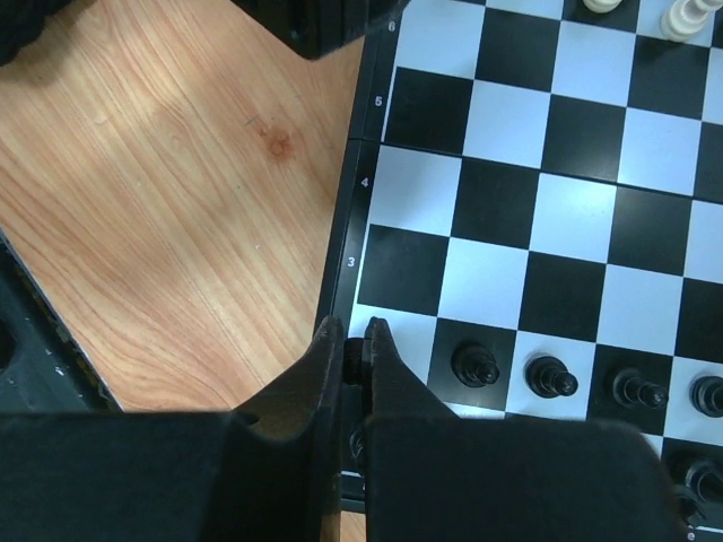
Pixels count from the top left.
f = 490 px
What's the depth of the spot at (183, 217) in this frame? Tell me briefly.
The estimated depth of the spot at (183, 217) from the camera is 8.1 inches.
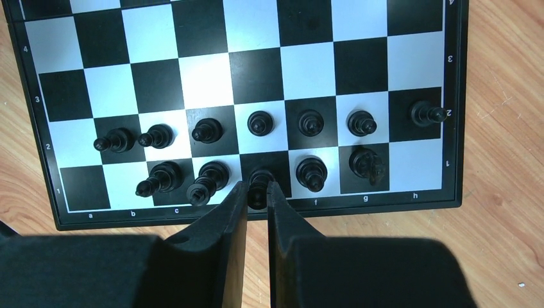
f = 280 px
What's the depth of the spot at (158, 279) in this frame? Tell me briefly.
The estimated depth of the spot at (158, 279) from the camera is 1.5 inches.
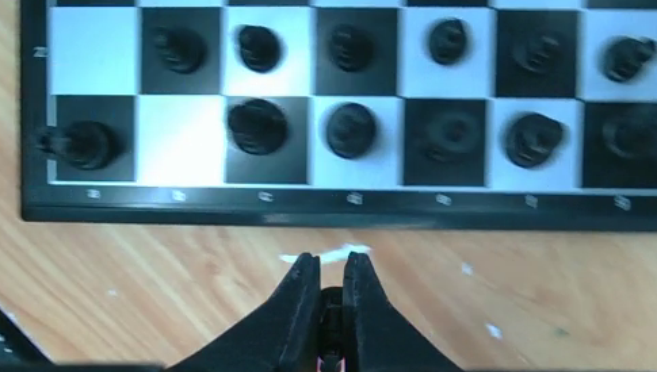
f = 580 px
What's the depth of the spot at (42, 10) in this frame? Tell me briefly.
The estimated depth of the spot at (42, 10) from the camera is 8.4 inches.
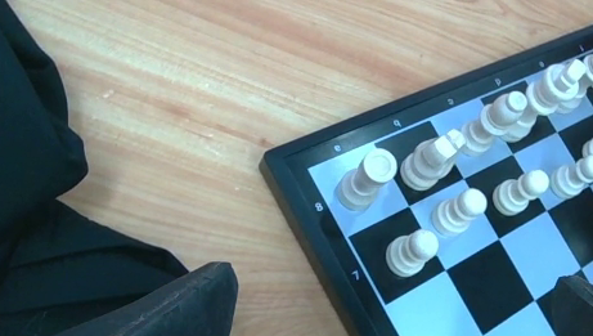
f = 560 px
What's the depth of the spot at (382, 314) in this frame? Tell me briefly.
The estimated depth of the spot at (382, 314) from the camera is 8.4 inches.
